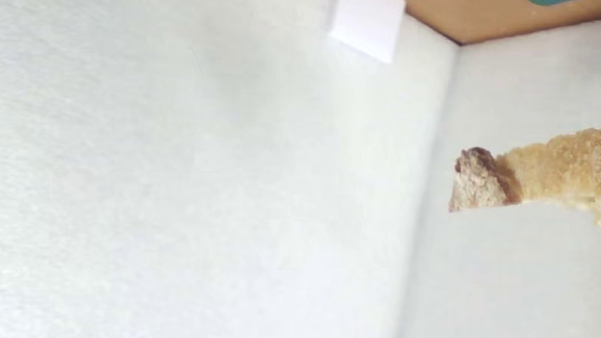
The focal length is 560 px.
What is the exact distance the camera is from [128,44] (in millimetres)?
464

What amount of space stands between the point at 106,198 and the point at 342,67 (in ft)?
0.841

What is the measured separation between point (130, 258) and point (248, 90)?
18.0 cm

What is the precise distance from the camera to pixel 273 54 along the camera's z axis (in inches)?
20.57

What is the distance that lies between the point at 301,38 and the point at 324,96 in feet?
0.199

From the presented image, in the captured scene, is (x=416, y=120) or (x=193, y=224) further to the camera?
(x=416, y=120)

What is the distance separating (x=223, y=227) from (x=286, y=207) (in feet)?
0.215

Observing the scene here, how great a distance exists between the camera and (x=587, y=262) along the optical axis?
439 millimetres

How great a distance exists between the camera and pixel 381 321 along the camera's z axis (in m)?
0.591

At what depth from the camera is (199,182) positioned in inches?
19.44

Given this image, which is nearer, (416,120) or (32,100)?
(32,100)

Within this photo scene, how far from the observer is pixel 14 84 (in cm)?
42.8

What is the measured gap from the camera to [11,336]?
0.438 meters

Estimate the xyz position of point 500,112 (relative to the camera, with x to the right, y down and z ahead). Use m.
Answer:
(0.202, -0.058, 0.555)

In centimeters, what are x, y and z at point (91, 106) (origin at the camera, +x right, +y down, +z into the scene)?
(-16.7, -5.0, 45.3)

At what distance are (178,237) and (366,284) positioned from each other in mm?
208

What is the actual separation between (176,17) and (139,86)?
6.9cm

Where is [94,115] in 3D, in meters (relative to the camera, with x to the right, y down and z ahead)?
(-0.165, -0.043, 0.454)

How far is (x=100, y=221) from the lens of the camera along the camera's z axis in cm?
46.0

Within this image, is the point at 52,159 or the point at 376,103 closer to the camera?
the point at 52,159

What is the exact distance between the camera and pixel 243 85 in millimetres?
510
